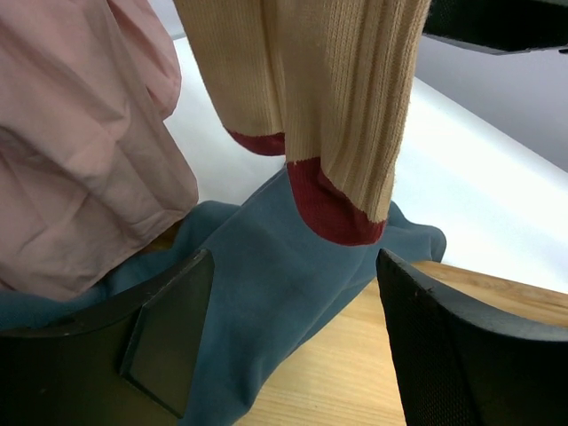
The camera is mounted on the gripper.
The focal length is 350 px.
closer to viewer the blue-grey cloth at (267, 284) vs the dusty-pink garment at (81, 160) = the dusty-pink garment
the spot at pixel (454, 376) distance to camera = 8 centimetres
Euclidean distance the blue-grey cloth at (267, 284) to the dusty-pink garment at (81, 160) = 12 centimetres
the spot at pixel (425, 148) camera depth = 44 centimetres
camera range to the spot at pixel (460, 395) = 7 centimetres
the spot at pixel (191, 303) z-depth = 12 centimetres
